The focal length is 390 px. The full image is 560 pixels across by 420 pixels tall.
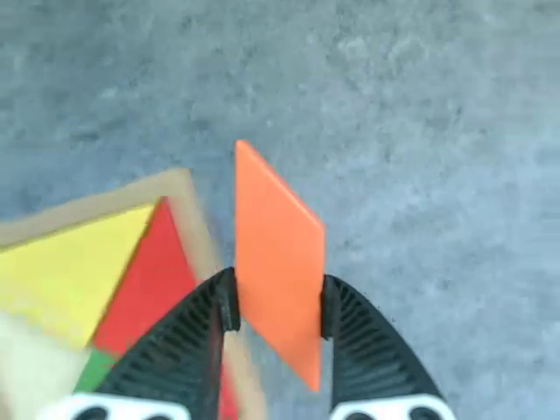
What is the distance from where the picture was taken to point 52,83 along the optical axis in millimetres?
166

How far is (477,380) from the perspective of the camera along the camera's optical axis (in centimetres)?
15.6

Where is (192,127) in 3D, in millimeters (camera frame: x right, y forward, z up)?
(-40, 162, 34)

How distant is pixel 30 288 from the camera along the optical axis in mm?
162

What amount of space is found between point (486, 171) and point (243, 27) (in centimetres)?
11.1

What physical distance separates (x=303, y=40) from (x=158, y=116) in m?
0.066

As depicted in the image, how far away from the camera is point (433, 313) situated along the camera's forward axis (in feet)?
0.515

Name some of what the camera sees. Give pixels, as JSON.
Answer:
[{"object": "orange parallelogram", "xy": [277, 253]}]

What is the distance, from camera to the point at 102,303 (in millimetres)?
158

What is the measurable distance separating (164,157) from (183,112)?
0.020 m

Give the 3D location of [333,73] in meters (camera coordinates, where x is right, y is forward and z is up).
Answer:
(0.018, 0.157, 0.055)

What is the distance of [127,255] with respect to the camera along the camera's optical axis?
15.8cm

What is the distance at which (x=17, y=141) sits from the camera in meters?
0.167

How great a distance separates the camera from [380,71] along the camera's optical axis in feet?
0.512

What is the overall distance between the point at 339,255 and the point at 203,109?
8.1 cm
